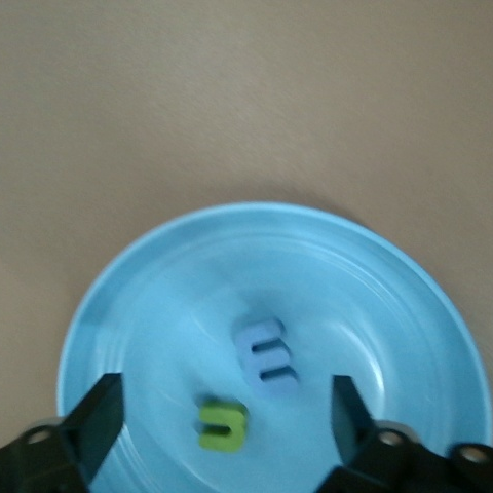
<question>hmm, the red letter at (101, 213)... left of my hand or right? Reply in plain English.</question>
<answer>I'd need a view that shows the red letter, and this one doesn't.</answer>
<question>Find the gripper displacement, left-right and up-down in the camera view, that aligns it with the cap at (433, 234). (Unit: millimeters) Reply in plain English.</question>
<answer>I can't find the cap in this picture.</answer>
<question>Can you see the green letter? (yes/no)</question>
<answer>Yes</answer>
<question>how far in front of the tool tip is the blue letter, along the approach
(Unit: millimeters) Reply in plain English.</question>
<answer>Only counting the approach direction, the blue letter is forward of the fingertip plane by 29 mm.</answer>
